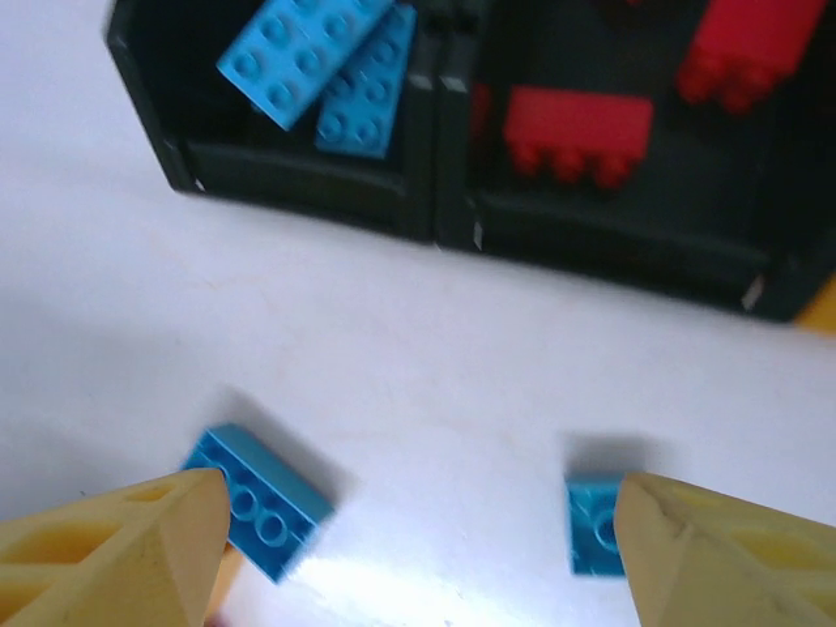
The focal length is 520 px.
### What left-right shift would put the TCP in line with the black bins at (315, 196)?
41 mm left

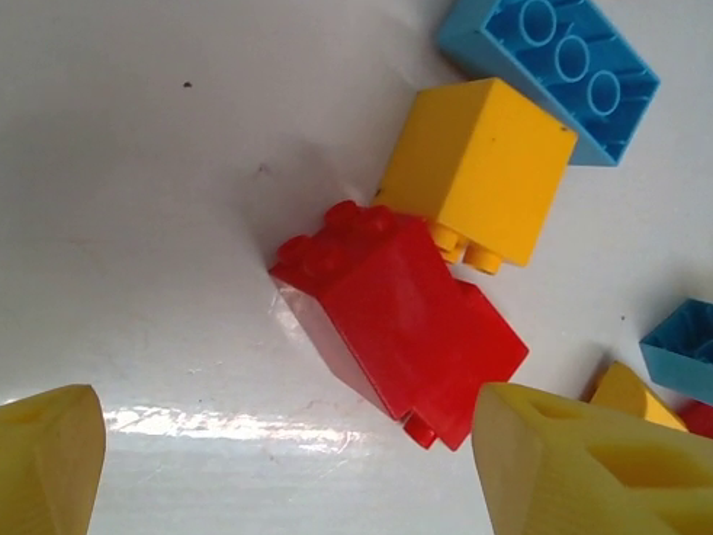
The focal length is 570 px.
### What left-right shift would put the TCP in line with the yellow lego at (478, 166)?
47 mm right

